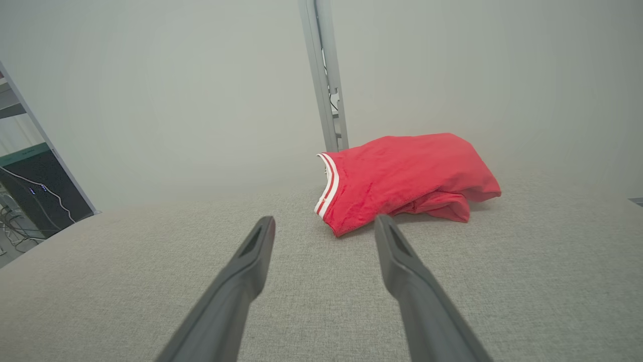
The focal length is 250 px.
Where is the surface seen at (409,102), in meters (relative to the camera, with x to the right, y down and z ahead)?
(0.239, -0.268, 0.658)

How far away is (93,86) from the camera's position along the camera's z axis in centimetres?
71.1

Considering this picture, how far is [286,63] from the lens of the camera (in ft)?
2.121

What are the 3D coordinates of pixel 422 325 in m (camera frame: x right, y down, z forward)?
(0.027, 0.032, 0.064)

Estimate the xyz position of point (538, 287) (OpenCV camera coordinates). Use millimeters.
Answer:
(181, 71, 198)

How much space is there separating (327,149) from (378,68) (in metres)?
0.251

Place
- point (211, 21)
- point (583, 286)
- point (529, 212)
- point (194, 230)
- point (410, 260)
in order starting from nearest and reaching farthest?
point (410, 260), point (583, 286), point (529, 212), point (194, 230), point (211, 21)

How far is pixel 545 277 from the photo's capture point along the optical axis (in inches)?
8.03

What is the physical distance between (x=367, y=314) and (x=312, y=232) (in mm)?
133

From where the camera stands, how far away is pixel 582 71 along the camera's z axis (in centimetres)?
54.9

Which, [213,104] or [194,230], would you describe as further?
[213,104]

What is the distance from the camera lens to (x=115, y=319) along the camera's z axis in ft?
0.866

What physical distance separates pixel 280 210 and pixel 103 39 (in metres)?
0.738

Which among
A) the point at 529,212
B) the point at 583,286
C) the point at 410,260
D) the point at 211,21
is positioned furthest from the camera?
the point at 211,21

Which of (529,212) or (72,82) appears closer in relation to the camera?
(529,212)

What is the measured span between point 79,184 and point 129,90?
0.469 metres

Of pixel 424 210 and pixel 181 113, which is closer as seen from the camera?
pixel 424 210

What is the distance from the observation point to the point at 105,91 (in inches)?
28.16

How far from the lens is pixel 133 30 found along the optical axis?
0.627 meters

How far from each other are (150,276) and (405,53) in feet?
2.302

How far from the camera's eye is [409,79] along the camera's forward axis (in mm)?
634

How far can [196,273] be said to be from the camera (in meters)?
0.299

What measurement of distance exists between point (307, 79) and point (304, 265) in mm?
562
